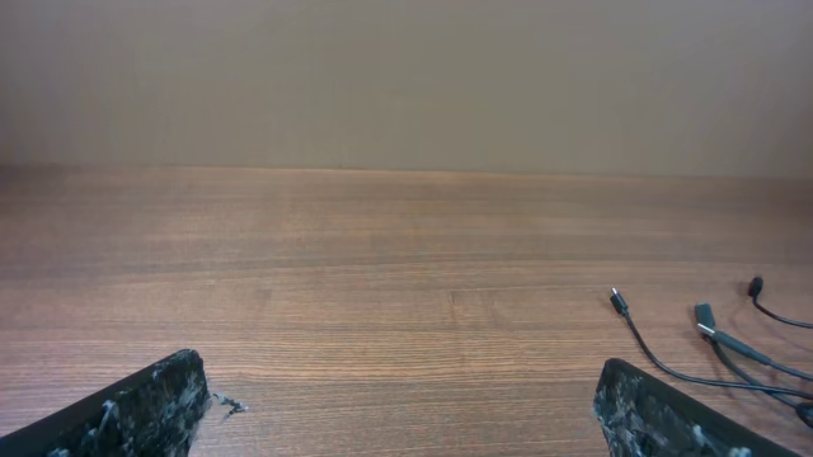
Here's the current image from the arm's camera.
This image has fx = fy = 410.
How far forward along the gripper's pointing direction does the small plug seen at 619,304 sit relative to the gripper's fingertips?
Measured along the approach axis, the fingertips are short of the small plug seen at 619,304 by 233 mm.
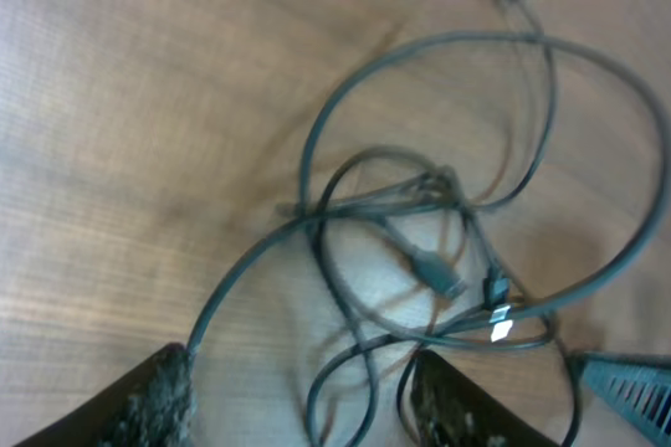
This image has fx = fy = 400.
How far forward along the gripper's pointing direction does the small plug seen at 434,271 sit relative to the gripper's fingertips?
Measured along the approach axis, the fingertips are short of the small plug seen at 434,271 by 117 mm.
